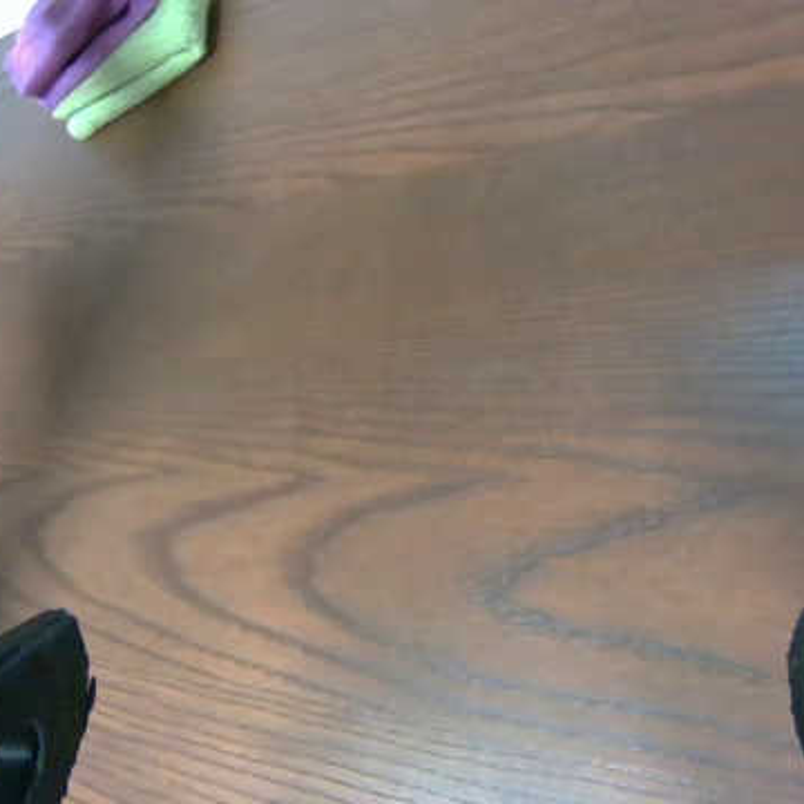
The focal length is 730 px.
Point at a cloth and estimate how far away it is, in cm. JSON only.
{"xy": [32, 68], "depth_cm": 59.6}
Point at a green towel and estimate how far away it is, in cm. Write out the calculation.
Location: (166, 45)
Endpoints: (119, 47), (159, 86)
Span in the image = sqrt((159 - 119)^2 + (86 - 47)^2) = 56 px
Actual span ≈ 4.5 cm
Depth = focal length * actual span / span in the image = 730 * 4.5 / 56 = 58.7 cm
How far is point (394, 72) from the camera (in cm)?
44.8
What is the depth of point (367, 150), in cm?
43.0
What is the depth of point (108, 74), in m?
0.586
